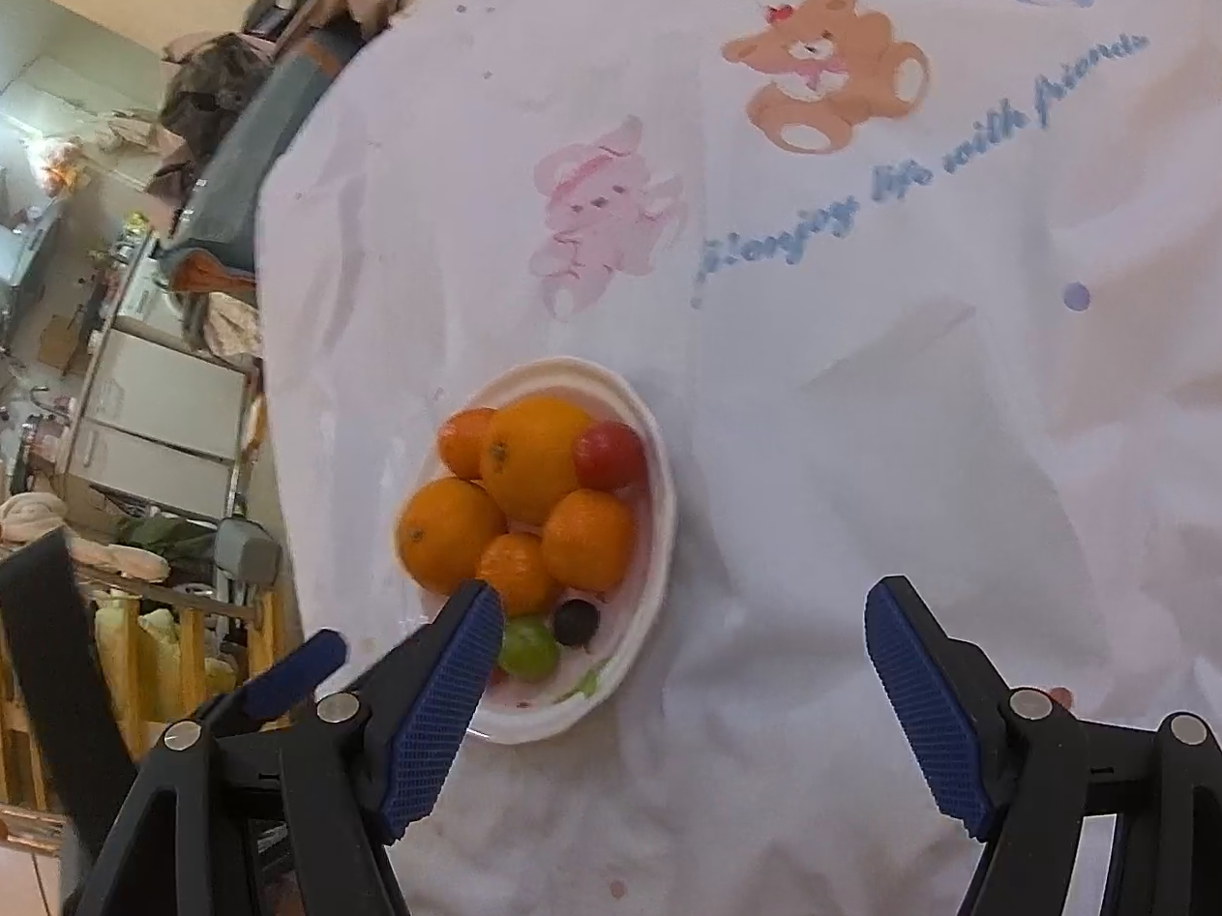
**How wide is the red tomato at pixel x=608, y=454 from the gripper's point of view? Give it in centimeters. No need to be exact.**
about 3 cm

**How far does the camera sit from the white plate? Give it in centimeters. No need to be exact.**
about 26 cm

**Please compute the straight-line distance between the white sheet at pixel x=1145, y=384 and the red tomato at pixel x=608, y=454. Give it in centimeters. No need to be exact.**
about 21 cm

